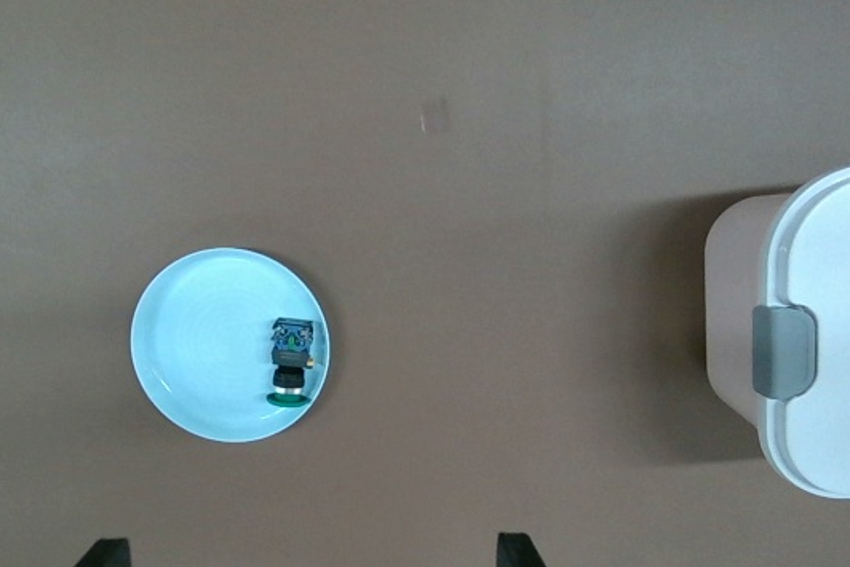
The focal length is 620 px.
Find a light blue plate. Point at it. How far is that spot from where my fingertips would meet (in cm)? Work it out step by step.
Where the fingertips would meet: pixel (317, 546), depth: about 16.4 cm
Light blue plate: pixel (203, 320), depth: about 57.7 cm
Ahead = object depth - fingertip depth = 57.7 - 16.4 = 41.3 cm
Right of the fingertips: about -13.2 cm
Down from the fingertips: about -5.5 cm
Distance = sqrt(ahead^2 + right^2 + down^2) = sqrt(41.3^2 + (-13.2)^2 + (-5.5)^2) = 43.7 cm
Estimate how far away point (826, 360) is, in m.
0.411
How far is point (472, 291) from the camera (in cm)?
56.8
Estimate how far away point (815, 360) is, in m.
0.411
